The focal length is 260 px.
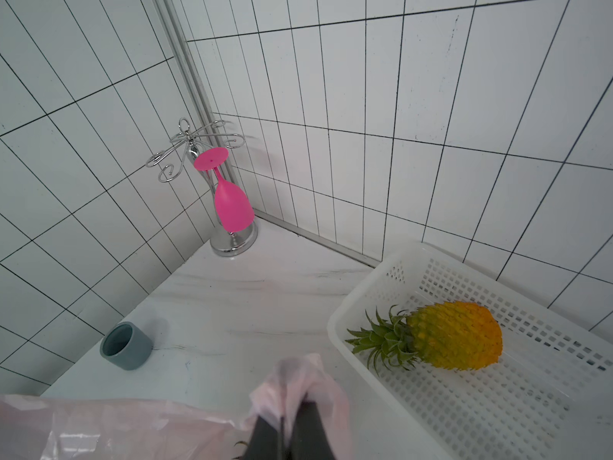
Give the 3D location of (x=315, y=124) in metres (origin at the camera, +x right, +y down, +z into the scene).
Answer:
(0.015, -0.202, 0.530)

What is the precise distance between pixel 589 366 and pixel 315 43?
2.044 feet

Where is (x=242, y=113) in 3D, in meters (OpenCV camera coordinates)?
(-0.164, -0.275, 0.639)

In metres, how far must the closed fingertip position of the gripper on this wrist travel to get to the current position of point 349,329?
0.398

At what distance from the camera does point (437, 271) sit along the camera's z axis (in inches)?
20.74

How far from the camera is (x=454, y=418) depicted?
1.407 feet

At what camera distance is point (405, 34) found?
1.175ft

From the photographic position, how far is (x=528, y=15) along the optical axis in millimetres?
290

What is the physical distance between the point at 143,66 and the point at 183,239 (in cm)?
43.5

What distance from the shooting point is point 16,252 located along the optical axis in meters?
0.461

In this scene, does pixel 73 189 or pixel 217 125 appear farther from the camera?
pixel 217 125

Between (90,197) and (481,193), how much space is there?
2.507 ft

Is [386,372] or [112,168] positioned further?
[112,168]

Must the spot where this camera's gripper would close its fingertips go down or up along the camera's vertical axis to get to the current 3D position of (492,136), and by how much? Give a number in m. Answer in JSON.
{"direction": "up", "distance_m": 0.169}

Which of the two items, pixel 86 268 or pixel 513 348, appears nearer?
pixel 513 348

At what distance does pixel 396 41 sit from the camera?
0.368m

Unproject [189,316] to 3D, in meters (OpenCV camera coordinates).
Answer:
(-0.292, 0.200, 0.618)

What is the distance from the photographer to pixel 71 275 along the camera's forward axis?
55.1cm

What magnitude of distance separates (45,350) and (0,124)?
0.460 meters

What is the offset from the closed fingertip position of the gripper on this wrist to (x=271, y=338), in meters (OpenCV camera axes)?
(-0.073, 0.170, 0.463)

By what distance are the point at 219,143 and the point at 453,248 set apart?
654 mm

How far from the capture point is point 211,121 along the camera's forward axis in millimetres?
723

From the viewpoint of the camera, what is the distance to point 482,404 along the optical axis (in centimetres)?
43.9

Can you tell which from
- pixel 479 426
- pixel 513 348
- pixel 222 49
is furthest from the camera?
pixel 222 49

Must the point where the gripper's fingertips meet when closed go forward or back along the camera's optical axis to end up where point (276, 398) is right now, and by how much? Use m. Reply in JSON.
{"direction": "back", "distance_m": 0.022}

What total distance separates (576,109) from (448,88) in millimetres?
132

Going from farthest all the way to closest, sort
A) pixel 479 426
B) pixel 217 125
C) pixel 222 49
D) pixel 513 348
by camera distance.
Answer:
pixel 217 125 → pixel 222 49 → pixel 513 348 → pixel 479 426
